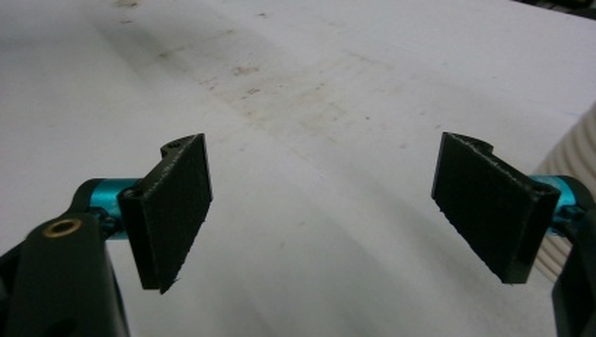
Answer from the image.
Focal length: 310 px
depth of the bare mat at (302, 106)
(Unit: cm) 20.9 centimetres
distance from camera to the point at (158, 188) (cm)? 7.4 centimetres
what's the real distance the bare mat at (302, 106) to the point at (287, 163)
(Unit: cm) 5.5 centimetres
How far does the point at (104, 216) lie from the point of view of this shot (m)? 0.076 metres
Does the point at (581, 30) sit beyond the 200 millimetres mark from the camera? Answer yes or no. yes
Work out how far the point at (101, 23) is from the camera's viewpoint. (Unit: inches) 12.1 inches
